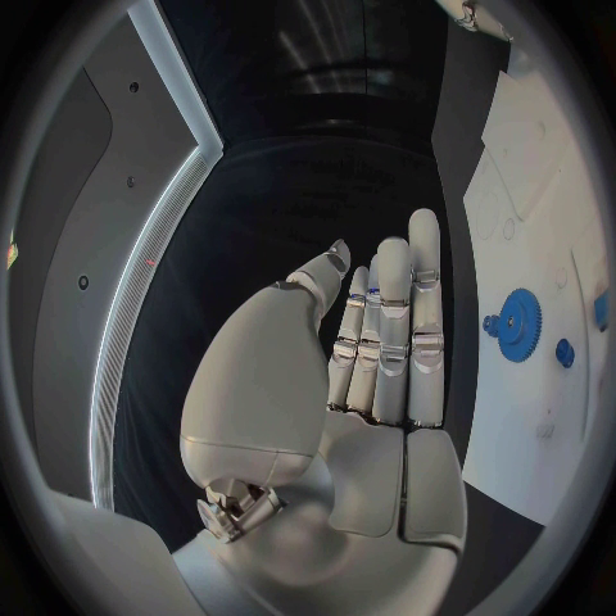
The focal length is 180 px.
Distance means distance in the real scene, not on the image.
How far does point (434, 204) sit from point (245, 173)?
3.879ft

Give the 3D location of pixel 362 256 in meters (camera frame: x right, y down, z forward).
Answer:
(0.205, -0.170, 0.665)

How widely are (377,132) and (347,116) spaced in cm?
22.2

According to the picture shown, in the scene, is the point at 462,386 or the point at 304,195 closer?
the point at 462,386

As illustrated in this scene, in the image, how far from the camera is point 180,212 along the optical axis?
1.10 metres

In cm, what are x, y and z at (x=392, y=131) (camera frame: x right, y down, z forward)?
(52.2, -91.7, 83.3)

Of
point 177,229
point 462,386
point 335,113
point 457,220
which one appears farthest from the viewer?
point 177,229

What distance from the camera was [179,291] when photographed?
89.0 centimetres

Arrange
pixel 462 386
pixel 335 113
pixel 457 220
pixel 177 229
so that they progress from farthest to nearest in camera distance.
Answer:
1. pixel 177 229
2. pixel 335 113
3. pixel 457 220
4. pixel 462 386

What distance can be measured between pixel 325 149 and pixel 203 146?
1140mm

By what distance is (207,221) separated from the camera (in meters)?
1.01

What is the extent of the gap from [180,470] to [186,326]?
60.9 centimetres

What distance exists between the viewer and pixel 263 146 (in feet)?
3.67

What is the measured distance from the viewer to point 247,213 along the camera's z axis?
915 mm

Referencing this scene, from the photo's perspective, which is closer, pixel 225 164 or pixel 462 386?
pixel 462 386

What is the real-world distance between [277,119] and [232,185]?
1.800 ft

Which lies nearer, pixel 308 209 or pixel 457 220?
pixel 457 220

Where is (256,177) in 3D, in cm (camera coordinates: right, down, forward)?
(-36.3, -69.9, 100.4)

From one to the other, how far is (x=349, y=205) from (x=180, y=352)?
1039 millimetres

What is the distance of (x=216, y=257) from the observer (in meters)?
0.88

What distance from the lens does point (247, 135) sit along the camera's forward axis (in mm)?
1200

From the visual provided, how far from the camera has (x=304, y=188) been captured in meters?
0.85

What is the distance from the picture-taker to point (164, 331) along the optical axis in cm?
83.2
